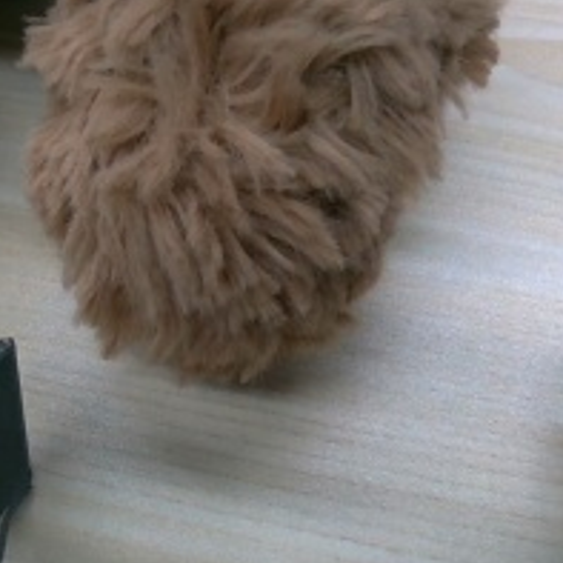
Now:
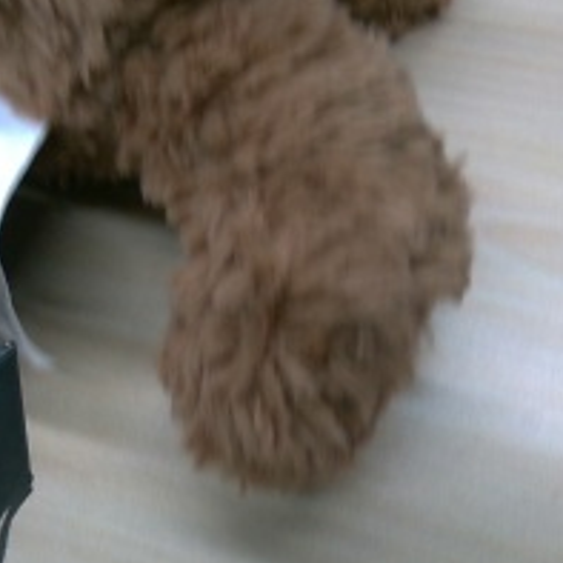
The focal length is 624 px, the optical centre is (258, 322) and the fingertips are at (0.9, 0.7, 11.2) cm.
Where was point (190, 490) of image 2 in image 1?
[99, 383]
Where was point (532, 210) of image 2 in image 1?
[541, 23]
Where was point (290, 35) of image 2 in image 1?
out of view
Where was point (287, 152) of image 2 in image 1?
out of view
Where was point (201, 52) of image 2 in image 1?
out of view
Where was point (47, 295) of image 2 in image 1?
out of view
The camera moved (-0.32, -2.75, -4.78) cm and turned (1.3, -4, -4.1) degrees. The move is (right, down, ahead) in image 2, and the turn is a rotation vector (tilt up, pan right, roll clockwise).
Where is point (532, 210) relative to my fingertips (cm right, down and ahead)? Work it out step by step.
In image 1: (541, 23)
Lens distortion: small
With the camera's turn undone = (541, 23) rotated by (-1.3, 4, 4.1) degrees = (613, 53)
Parallax in y = 53 - 210 = -157 px
Pixels from centre = 53 - 322 = -269 px
Depth = (focal length · move down - pixels from centre · move ahead) / parallax = (624 · (-2.75) - (-269) · (-4.78)) / (-157) = (-1716 - 1285.82) / (-157) = -3001.82 / (-157) = 19.1 cm
Right of the camera = (x - centre x) · depth / focal length = (532 - 258) · 19.1 / 624 = 8.4 cm
Down from the camera = (y - centre y) · depth / focal length = (210 - 322) · 19.1 / 624 = -3.4 cm
From the fingertips = (right, down, depth) - fingertips = (8.4, -3.4, 19.1) - (0.9, 0.7, 11.2) = (7.5, -4.1, 7.9) cm
Between the fingers? no
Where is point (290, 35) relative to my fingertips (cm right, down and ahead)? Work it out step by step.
In image 1: out of view, so can't triangulate
Depth by eye ≈ 14.7 cm
Right of the camera = (x - centre x) · depth / focal length = (290 - 258) · 14.7 / 624 = 0.8 cm
Down from the camera = (y - centre y) · depth / focal length = (35 - 322) · 14.7 / 624 = -6.8 cm
From the fingertips = (right, down, depth) - fingertips = (0.8, -6.8, 14.7) - (0.9, 0.7, 11.2) = (-0.1, -7.5, 3.5) cm
Between the fingers? no
